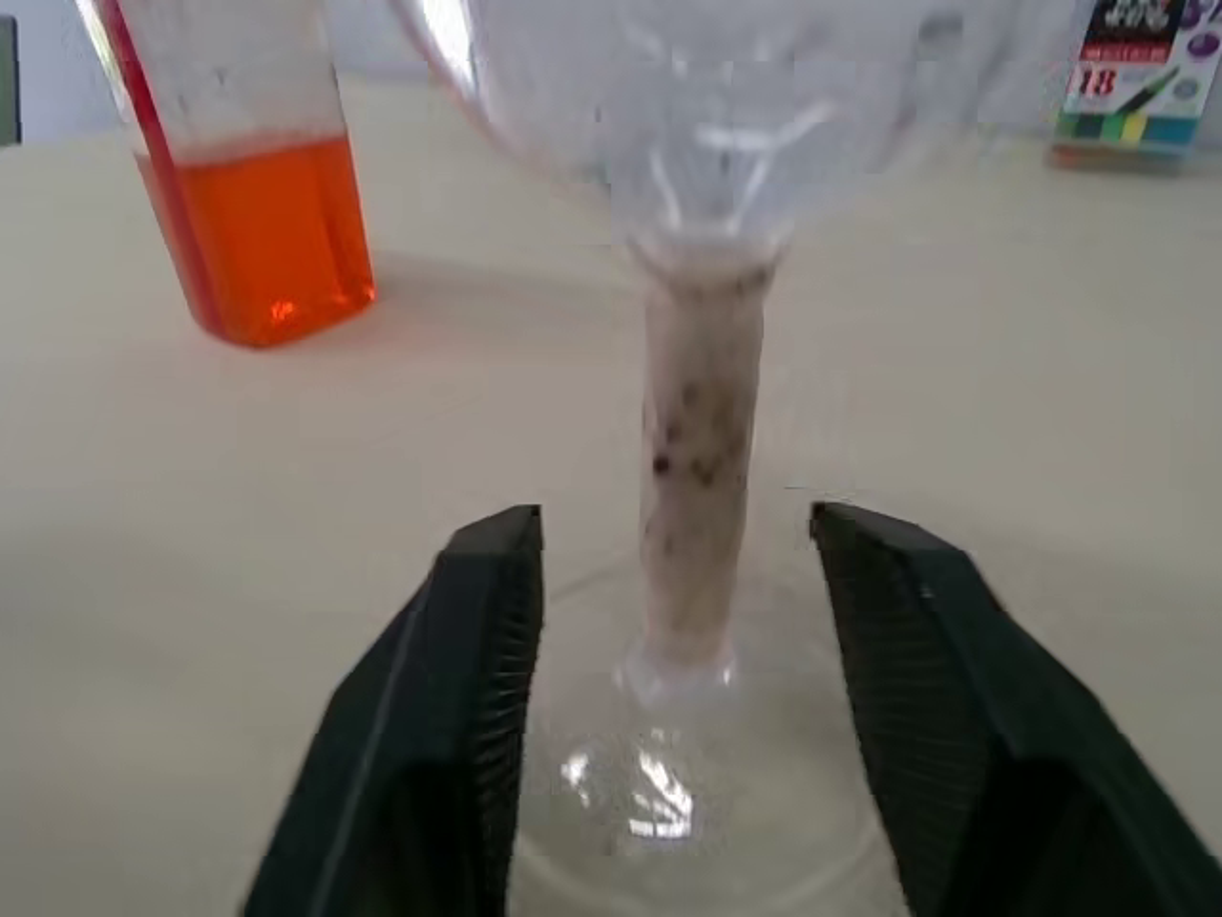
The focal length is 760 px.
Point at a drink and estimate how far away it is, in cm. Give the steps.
Location: (264, 230)
Edges: (245, 154), (276, 342)
Apparent size = √((276 − 245)² + (342 − 154)²) = 191 px
Actual size ≈ 5.7 cm
Depth = focal length × actual size ÷ apparent size = 760 × 5.7 ÷ 191 = 22.7 cm
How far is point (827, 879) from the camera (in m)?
0.098
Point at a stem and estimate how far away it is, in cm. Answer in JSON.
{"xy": [707, 323], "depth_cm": 7.8}
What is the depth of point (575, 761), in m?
0.113
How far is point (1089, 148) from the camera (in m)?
0.403
